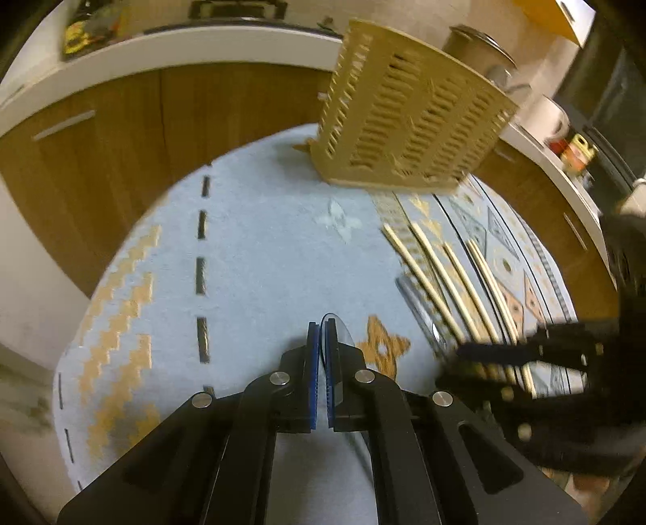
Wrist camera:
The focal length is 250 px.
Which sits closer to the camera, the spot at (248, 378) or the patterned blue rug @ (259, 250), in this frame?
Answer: the spot at (248, 378)
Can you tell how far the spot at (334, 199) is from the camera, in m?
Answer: 0.204 m
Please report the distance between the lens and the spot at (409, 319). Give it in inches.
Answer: 6.3 in
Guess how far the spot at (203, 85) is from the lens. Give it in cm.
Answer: 23.4 cm
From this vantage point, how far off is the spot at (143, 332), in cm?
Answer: 11.4 cm
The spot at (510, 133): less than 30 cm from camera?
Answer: no
